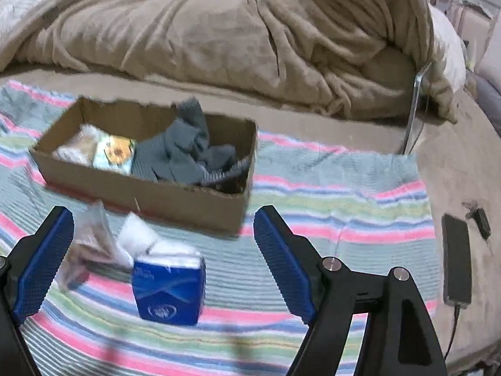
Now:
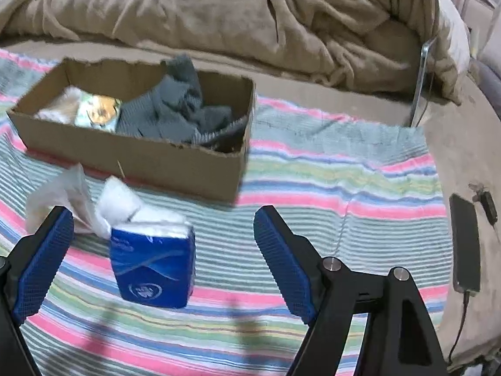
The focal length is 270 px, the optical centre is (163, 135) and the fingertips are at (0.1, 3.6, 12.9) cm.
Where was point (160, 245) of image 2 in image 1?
[177, 274]
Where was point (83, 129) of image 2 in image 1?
[103, 171]
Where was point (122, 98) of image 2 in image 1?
[136, 138]
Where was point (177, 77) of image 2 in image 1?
[186, 119]
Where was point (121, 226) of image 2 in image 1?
[143, 258]
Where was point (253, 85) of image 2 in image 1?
[256, 126]
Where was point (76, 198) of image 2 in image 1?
[100, 234]
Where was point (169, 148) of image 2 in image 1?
[182, 190]
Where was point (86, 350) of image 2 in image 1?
[107, 361]
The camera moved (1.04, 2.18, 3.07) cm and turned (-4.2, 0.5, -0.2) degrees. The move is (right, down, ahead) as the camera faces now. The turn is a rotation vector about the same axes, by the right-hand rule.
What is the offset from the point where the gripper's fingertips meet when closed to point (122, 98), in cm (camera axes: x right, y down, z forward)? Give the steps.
Match in image 1: (136, 138)
Lens distortion: too large to triangulate
Depth by eye ≈ 35.3 cm
Right of the camera = (x − centre x) × depth ÷ focal length = (122 − 163) × 35.3 ÷ 270 = -5.4 cm
Down from the camera = (y − centre y) × depth ÷ focal length = (98 − 135) × 35.3 ÷ 270 = -4.8 cm
From the fingertips = (right, down, depth) − fingertips = (-5.4, -4.8, 35.3) − (0.1, 3.6, 12.9) = (-5.5, -8.4, 22.4) cm
Would the fingertips close on that exact spot? no
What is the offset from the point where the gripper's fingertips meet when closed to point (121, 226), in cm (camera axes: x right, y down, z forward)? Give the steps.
Match in image 1: (143, 258)
Lens distortion: small
Without the rotation = (143, 258) rotated by (4.2, -0.5, 0.2) degrees = (141, 235)
Parallax in x = 141 − 121 = 20 px
Pixels from centre = 141 − 163 = -22 px
Depth = (focal length × move right − pixels from centre × move ahead) ÷ parallax = (270 × 1.04 − (-22) × 3.07) ÷ 20 = (280.8 − (-67.54)) ÷ 20 = 348.34 ÷ 20 = 17.4 cm
Right of the camera ≈ -2.8 cm
Down from the camera ≈ 6.2 cm
From the fingertips = (right, down, depth) − fingertips = (-2.8, 6.2, 17.4) − (0.1, 3.6, 12.9) = (-2.9, 2.6, 4.5) cm
Would the fingertips close on that exact spot? no
